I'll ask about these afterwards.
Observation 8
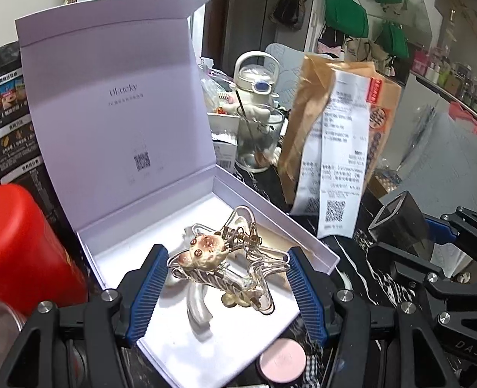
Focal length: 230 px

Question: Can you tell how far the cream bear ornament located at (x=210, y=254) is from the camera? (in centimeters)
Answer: The scene depth at the cream bear ornament located at (x=210, y=254) is 9.9 centimetres.

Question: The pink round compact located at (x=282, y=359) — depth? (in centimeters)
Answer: Relative to the camera, the pink round compact located at (x=282, y=359) sits at a depth of 18.9 centimetres.

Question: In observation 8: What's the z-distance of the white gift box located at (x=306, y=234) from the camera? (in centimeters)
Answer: The white gift box located at (x=306, y=234) lies at roughly 27.4 centimetres from the camera.

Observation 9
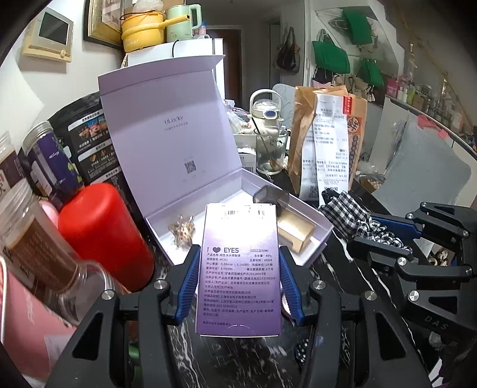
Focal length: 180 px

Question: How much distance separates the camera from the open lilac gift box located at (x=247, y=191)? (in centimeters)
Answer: In this image, the depth of the open lilac gift box located at (x=247, y=191) is roughly 39.7 centimetres.

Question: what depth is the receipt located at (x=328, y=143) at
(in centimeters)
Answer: The receipt located at (x=328, y=143) is at a depth of 31.8 centimetres.

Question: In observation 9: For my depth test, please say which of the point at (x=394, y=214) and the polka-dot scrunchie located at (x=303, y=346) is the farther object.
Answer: Of the pair the point at (x=394, y=214) and the polka-dot scrunchie located at (x=303, y=346), the one farther out is the point at (x=394, y=214).

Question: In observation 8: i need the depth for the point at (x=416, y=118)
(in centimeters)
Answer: From the lens, the point at (x=416, y=118) is about 119.9 centimetres away.

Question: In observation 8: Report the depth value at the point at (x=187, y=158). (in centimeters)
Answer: The photo places the point at (x=187, y=158) at a depth of 30.5 centimetres.

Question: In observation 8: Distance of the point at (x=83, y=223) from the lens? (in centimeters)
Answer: The distance between the lens and the point at (x=83, y=223) is 22.2 centimetres.

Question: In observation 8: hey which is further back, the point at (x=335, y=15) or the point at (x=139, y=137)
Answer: Given the point at (x=335, y=15) and the point at (x=139, y=137), the farther one from the lens is the point at (x=335, y=15).

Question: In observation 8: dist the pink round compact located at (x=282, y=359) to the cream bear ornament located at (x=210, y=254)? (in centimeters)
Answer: distance from the pink round compact located at (x=282, y=359) to the cream bear ornament located at (x=210, y=254) is roughly 17.6 centimetres

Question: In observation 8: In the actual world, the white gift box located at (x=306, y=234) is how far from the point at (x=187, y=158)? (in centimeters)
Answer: The direct distance between the white gift box located at (x=306, y=234) and the point at (x=187, y=158) works out to 18.3 centimetres.

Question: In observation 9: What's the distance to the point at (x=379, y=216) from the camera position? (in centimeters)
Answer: The estimated depth of the point at (x=379, y=216) from the camera is 11.9 centimetres.

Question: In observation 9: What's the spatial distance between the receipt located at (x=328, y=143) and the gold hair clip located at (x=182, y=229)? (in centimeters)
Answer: The straight-line distance between the receipt located at (x=328, y=143) and the gold hair clip located at (x=182, y=229) is 31.6 centimetres.

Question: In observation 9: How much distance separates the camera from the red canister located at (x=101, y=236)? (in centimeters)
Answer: Measured from the camera, the red canister located at (x=101, y=236) is 15.7 centimetres away.

